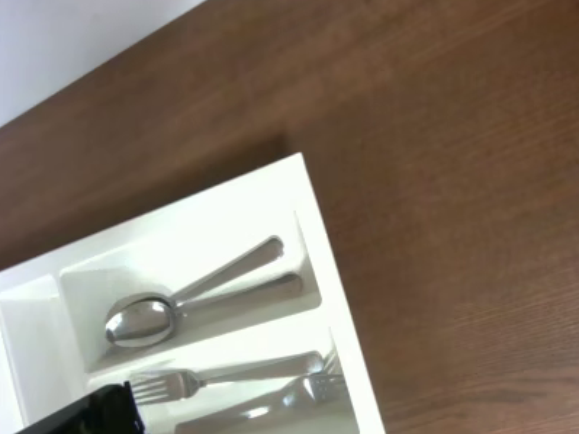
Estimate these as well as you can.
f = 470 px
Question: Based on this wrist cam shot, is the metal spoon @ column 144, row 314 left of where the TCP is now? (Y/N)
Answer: Y

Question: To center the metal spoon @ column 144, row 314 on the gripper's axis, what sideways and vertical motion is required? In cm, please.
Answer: left 19.8 centimetres / down 17.2 centimetres

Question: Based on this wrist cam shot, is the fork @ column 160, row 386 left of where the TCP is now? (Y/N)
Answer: Y

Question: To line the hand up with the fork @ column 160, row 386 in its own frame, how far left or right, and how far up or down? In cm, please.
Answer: left 18.6 centimetres / down 23.7 centimetres

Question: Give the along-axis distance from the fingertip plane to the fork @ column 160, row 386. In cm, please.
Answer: 26.7 centimetres

